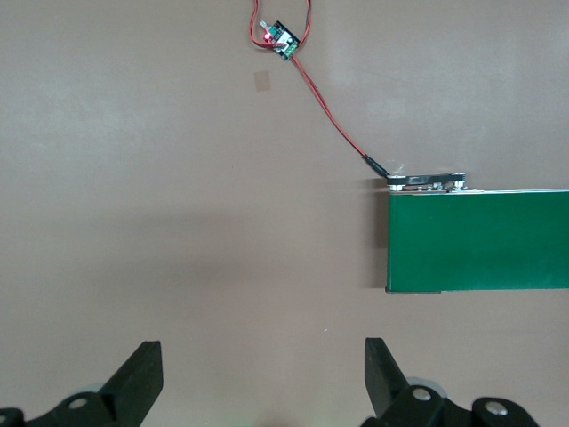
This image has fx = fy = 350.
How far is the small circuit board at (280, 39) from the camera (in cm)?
53.7
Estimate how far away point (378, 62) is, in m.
0.53
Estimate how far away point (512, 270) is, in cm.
50.7
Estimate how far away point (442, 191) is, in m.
0.50
